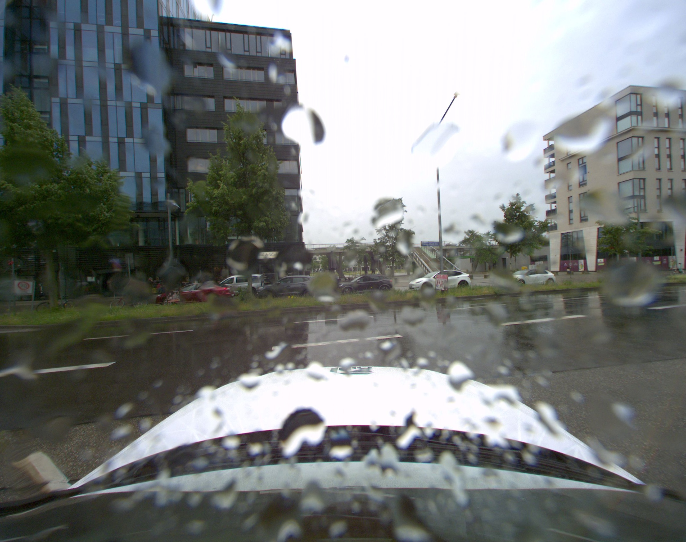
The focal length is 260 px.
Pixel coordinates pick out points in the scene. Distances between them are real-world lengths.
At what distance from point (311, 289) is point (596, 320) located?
46.8 ft

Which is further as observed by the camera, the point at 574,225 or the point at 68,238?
the point at 574,225

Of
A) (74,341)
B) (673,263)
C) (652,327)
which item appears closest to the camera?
(652,327)

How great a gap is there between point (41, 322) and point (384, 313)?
14764mm

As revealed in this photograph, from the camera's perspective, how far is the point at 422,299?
13.3 m

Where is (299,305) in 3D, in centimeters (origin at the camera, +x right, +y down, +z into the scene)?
(-228, 168, 1218)

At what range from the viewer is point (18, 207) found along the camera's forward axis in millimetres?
11454

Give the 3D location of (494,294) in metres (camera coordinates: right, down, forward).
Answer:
(8.23, 1.38, 14.36)

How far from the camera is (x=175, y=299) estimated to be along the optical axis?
14.8m

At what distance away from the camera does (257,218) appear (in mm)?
13259

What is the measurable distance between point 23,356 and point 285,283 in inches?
503

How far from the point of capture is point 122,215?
46.9 ft

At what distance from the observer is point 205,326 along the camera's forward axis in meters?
11.1

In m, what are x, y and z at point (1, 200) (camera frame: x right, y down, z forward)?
(-15.17, -2.98, 11.25)

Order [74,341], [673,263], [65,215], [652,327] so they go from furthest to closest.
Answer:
[673,263] > [65,215] > [74,341] > [652,327]

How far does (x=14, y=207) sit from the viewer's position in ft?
37.2

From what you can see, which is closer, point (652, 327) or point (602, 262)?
point (652, 327)

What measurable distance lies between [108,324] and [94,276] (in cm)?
1668

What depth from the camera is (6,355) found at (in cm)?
1177

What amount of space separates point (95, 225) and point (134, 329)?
23.2 feet

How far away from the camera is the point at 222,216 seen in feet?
45.2

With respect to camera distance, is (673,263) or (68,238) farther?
(673,263)

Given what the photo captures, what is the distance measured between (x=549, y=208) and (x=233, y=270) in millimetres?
55808
